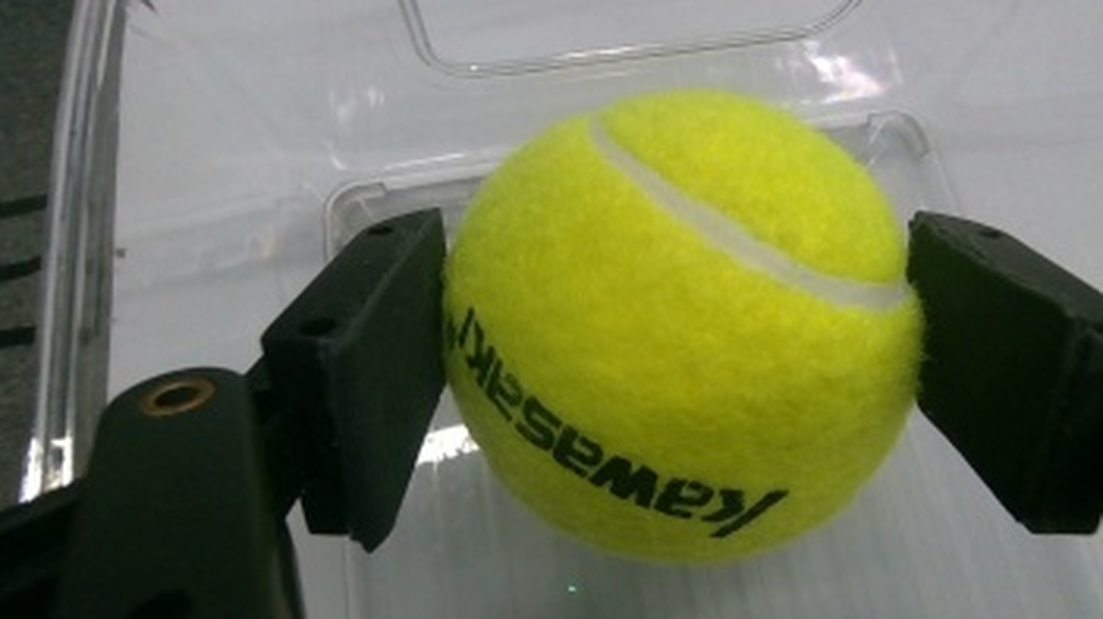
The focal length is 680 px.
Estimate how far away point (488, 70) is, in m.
0.179
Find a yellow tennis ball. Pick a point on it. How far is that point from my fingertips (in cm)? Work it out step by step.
Where the fingertips would meet: at (661, 288), depth ≈ 10.8 cm
Yellow tennis ball: at (680, 325), depth ≈ 8.1 cm
Forward = object depth − fingertip depth = 8.1 − 10.8 = -2.7 cm
Right of the fingertips ≈ 0.1 cm
Down from the fingertips ≈ 0.6 cm
Distance = √(forward² + right² + down²) = √((-2.7)² + 0.1² + 0.6²) = 2.8 cm
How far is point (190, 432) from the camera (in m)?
0.067
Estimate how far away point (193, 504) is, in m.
0.059
